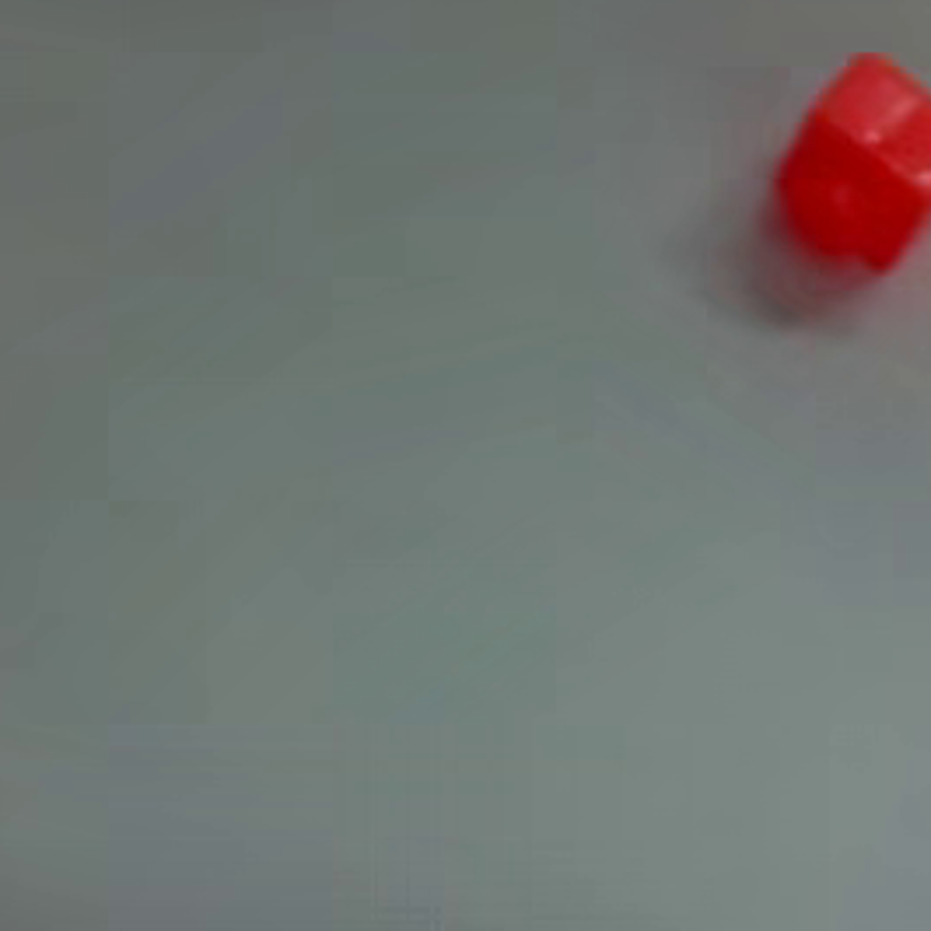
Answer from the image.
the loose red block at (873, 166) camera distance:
0.209 meters
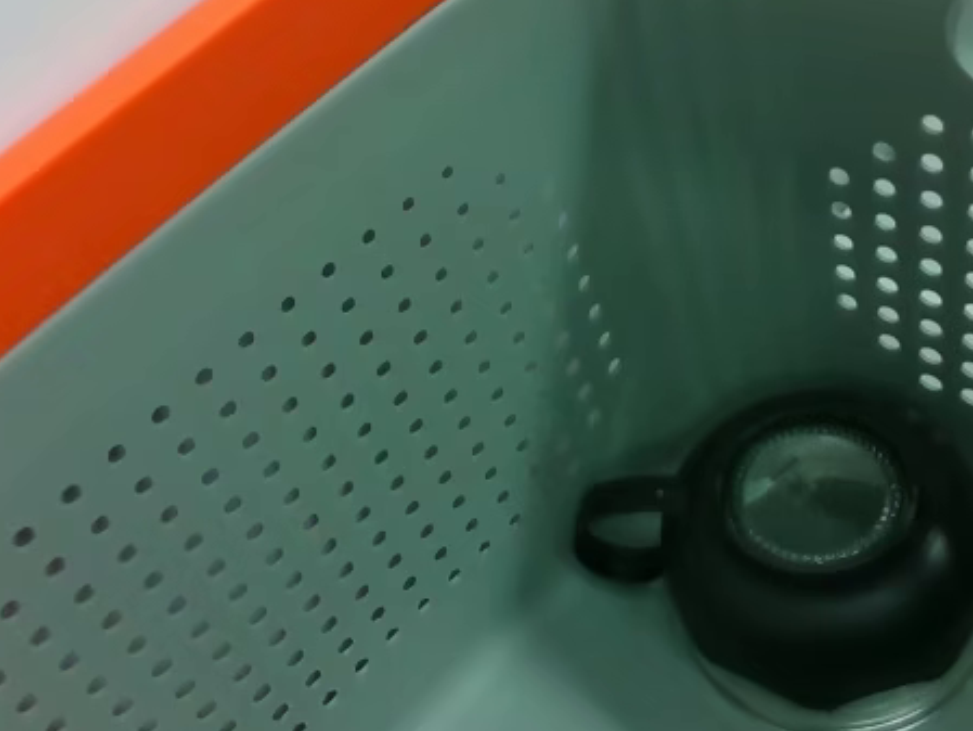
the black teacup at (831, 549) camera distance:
0.286 meters
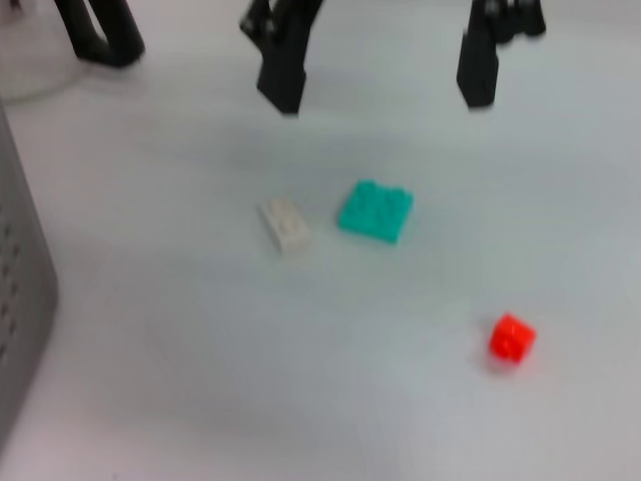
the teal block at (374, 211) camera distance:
0.347 meters
